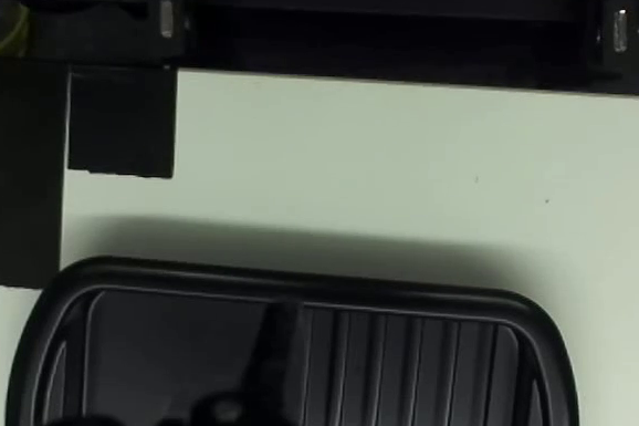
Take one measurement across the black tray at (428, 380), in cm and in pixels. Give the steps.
Physical size ≈ 25.2 cm
Edges: (17, 351), (576, 414)
Size in the image = sqrt((576 - 17)^2 + (414 - 351)^2) = 563 px
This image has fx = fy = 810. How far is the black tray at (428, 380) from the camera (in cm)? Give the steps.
Depth = focal length * physical size / size in the image = 810 * 25.2 / 563 = 36.3 cm
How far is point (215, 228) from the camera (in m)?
0.383
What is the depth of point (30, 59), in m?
0.373
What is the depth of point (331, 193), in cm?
38.1
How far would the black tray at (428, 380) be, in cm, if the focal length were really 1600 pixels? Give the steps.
Depth = focal length * physical size / size in the image = 1600 * 25.2 / 563 = 71.6 cm
